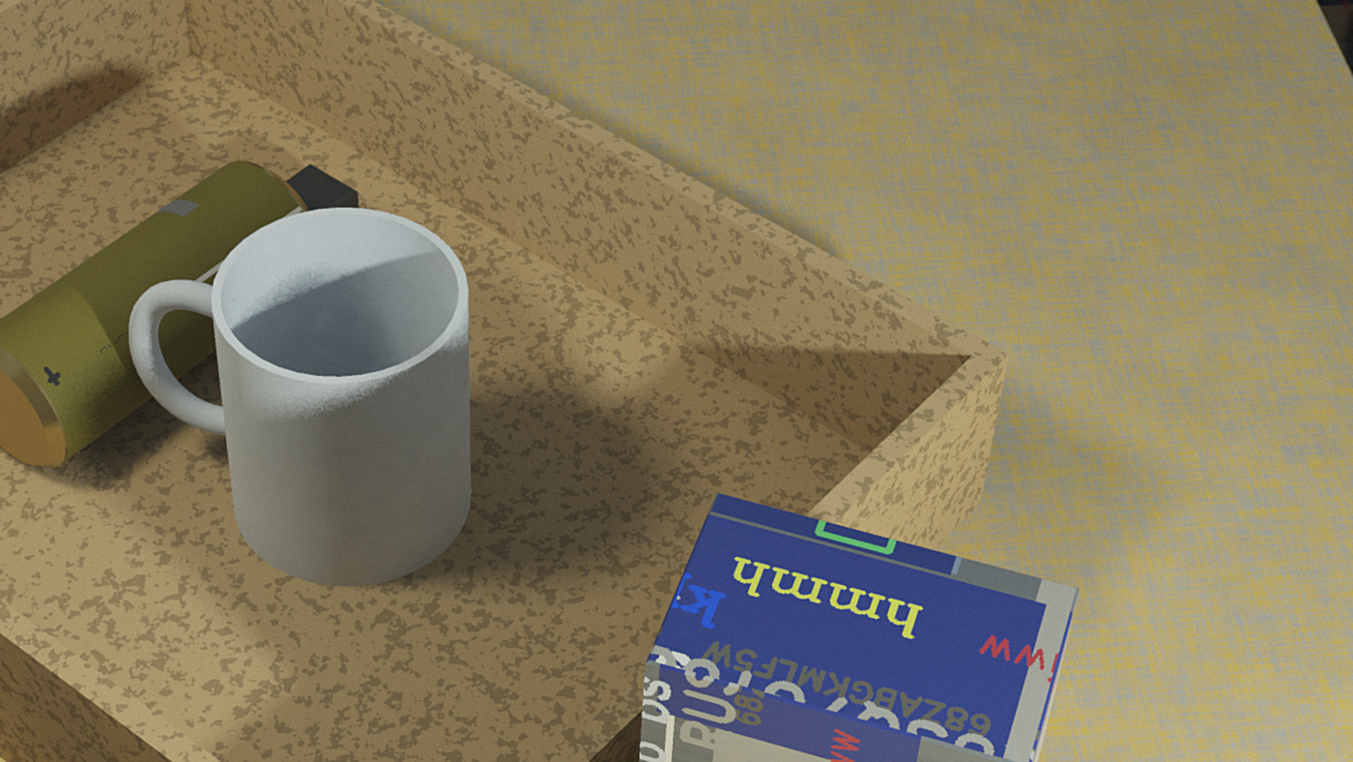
[INFO] lens-to-can at column 91, row 308 distance: 92.1 cm
[INFO] sensor-to-pixel column 814, row 182 distance: 106.9 cm
[INFO] distance from camera to the mug at column 327, row 440: 85.4 cm
[INFO] pixel column 245, row 656 range from camera: 88.3 cm
[INFO] depth reading for pixel column 477, row 351: 98.8 cm
[INFO] 3D dist the mug at column 327, row 440 to pixel column 280, row 307: 7.5 cm
[INFO] Euclidean distance the can at column 91, row 308 to pixel column 245, row 656: 13.6 cm
[INFO] pixel column 280, row 307 depth estimate: 91.1 cm
